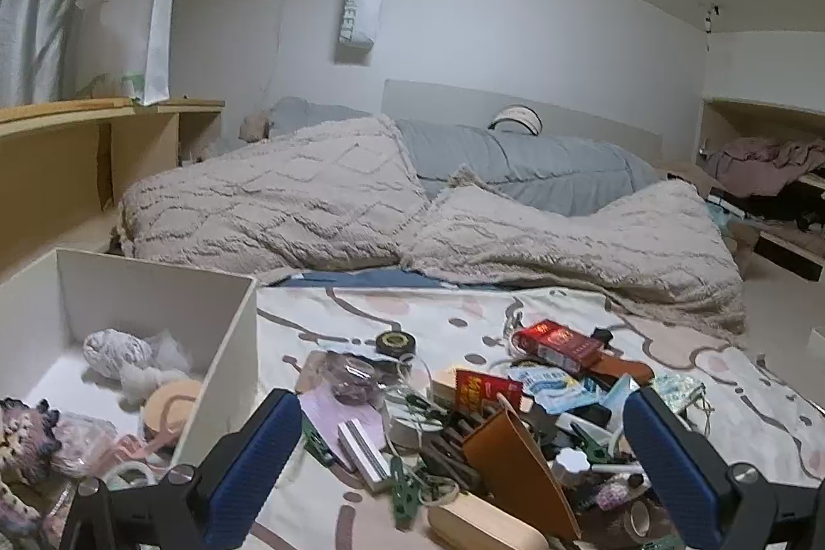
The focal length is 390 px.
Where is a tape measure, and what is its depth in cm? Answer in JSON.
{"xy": [394, 343], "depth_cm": 45.0}
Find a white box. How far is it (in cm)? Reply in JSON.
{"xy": [150, 295], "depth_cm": 28.4}
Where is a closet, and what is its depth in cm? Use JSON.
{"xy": [782, 212], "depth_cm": 112.4}
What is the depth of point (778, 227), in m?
1.136
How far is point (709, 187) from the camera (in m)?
1.190
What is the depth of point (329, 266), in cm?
65.9
